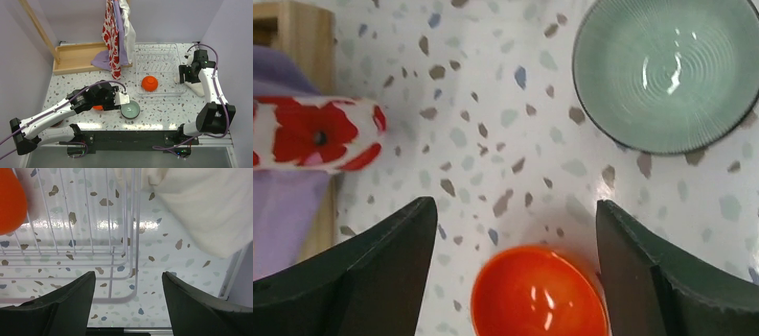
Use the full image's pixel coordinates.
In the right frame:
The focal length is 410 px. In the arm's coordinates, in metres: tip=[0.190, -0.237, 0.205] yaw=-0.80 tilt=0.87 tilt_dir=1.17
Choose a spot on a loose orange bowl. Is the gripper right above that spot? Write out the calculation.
Loose orange bowl: at (540, 313)
Going straight down, the gripper lands at: (627, 153)
Offset right in the image ≈ -0.062 m
Offset up in the image ≈ -0.133 m
Image right, in the arm's axes = (cos(yaw), sin(yaw)) = (cos(-0.80), sin(-0.80)) = (0.697, -0.717)
Image up, in the arm's axes = (-sin(yaw), cos(yaw)) = (0.717, 0.697)
Move = offset right × image right + offset up × image up = -0.062 × (0.697, -0.717) + (-0.133) × (0.717, 0.697) = (-0.139, -0.048) m
Target = tip + move = (0.190, -0.237) + (-0.139, -0.048) = (0.051, -0.285) m
Distance to move = √((-0.139)² + (-0.048)²) = 0.147 m
Lined up (within 0.02 m)? 0.147 ≥ 0.02, so no
